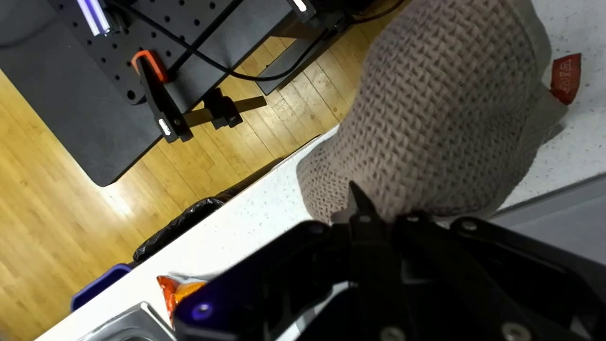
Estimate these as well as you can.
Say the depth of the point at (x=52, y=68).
About 45.4 cm.

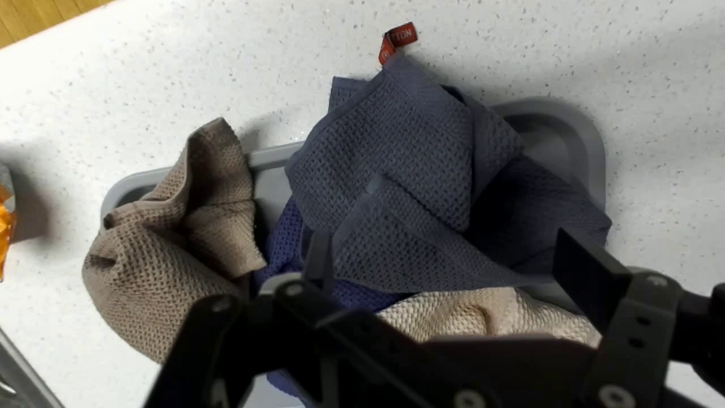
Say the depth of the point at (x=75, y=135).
About 34.5 cm.

